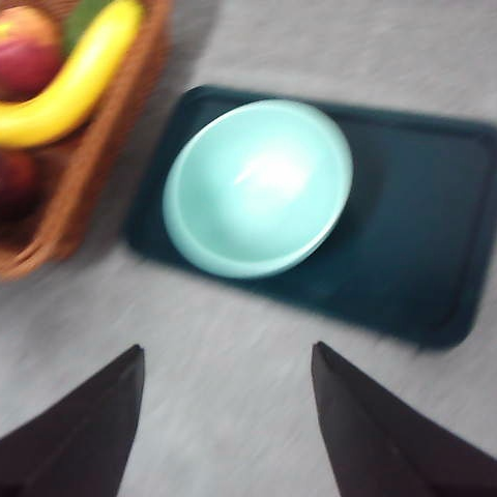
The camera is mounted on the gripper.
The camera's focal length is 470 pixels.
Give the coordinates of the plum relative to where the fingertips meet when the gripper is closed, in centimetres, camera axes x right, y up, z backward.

[-18.0, 8.3, -25.1]

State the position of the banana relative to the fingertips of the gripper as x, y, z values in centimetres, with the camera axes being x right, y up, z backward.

[-14.5, 16.6, -27.6]

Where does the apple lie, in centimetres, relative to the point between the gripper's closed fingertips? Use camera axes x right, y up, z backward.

[-18.1, 20.3, -28.3]

